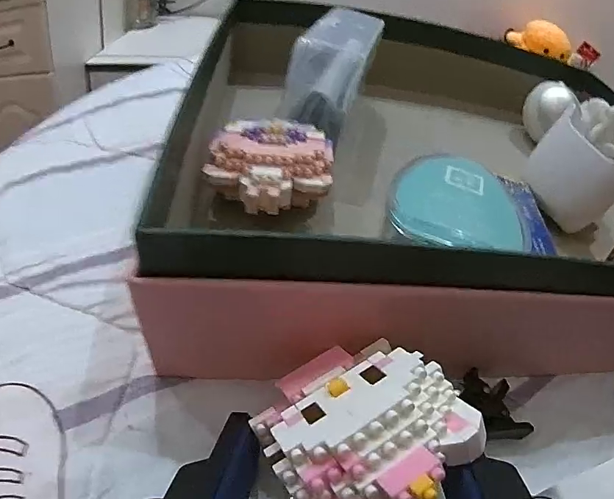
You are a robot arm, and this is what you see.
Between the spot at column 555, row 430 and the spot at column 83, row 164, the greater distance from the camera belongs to the spot at column 83, row 164.
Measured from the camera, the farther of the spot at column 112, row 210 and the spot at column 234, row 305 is the spot at column 112, row 210.
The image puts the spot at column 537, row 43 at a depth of 102.2 cm.
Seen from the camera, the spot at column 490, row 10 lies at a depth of 115.5 cm.
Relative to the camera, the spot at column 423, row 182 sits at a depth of 16.4 cm.
